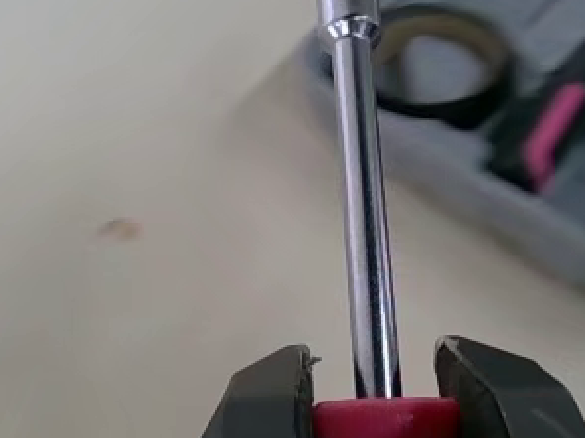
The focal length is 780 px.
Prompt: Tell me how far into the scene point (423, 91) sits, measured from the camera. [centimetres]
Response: roughly 20.7 centimetres

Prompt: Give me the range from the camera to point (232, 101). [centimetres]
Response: roughly 22.9 centimetres

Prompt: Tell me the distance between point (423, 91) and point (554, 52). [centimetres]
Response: roughly 3.5 centimetres

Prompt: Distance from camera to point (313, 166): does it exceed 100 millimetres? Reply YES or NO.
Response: YES

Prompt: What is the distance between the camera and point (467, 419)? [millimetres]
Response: roughly 82 millimetres

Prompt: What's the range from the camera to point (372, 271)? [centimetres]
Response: roughly 9.9 centimetres

